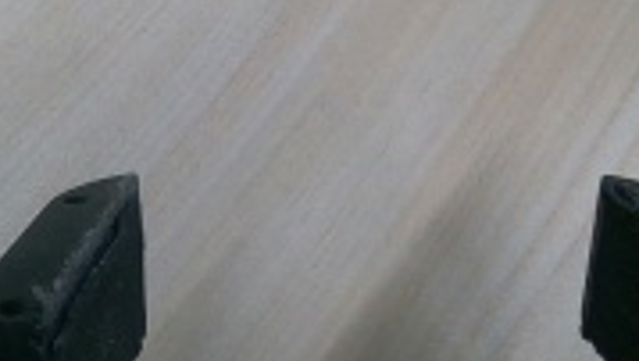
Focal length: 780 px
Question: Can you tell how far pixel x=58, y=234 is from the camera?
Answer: 79 mm

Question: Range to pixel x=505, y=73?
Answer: 146 mm

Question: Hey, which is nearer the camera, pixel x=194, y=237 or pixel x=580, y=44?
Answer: pixel x=194, y=237

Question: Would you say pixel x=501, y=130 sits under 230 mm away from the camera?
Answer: yep

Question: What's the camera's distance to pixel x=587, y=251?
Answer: 136 mm

